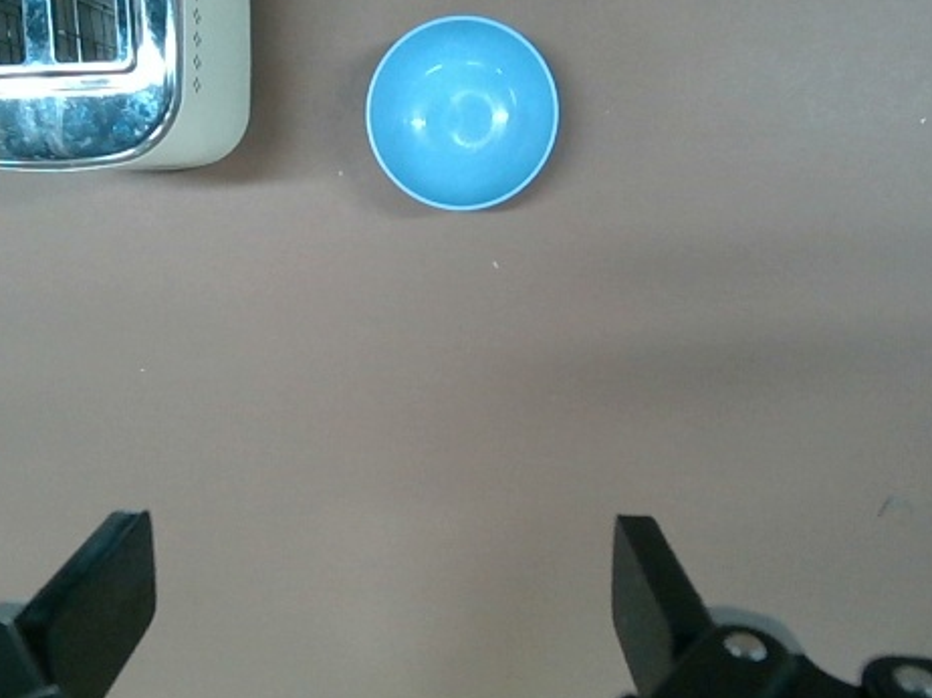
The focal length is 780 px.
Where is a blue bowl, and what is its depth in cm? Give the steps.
Pixel: (460, 115)
Endpoints: (366, 113), (559, 113)
Apparent size = 559 - 366 = 193 px
Actual size ≈ 13.8 cm
Distance from the camera = focal length · actual size / apparent size = 780 · 13.8 / 193 = 55.8 cm
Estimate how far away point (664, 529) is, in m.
0.64
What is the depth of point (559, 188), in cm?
60.8
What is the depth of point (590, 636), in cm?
65.0
